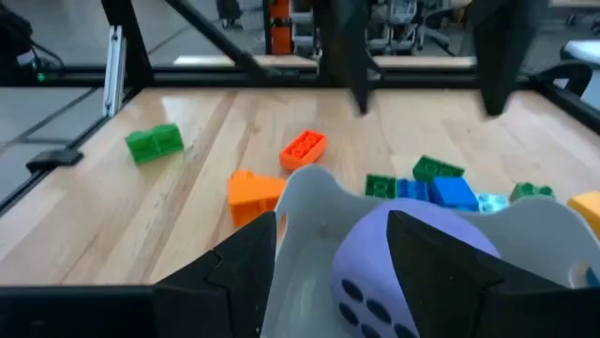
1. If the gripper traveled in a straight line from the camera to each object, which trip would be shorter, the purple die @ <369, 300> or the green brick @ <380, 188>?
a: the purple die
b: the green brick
a
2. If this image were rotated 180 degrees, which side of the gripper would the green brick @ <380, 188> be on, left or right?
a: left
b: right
a
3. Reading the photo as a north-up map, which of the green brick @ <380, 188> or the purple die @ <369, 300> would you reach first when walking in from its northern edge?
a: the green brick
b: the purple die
a
